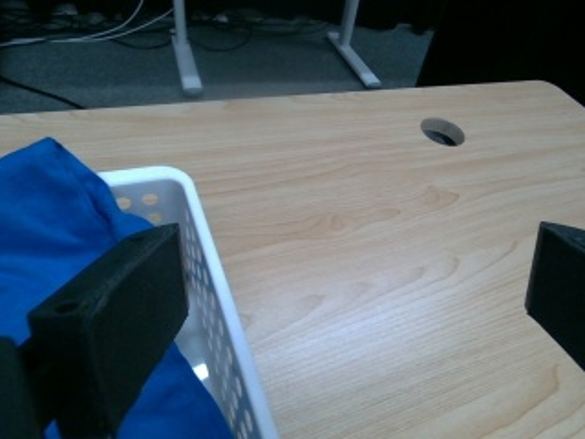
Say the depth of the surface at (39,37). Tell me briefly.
Roughly 1.580 m.
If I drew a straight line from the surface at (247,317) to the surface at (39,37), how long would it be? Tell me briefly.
Estimated: 1.797 m.
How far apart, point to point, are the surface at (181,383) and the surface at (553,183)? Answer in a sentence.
I'd say 0.390 m.
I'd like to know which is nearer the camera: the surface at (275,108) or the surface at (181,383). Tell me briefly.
Should be the surface at (181,383).
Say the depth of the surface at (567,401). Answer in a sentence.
Its depth is about 0.238 m.
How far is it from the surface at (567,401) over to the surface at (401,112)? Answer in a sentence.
They're about 0.310 m apart.
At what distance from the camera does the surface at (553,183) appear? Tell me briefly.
Looks like 0.386 m.
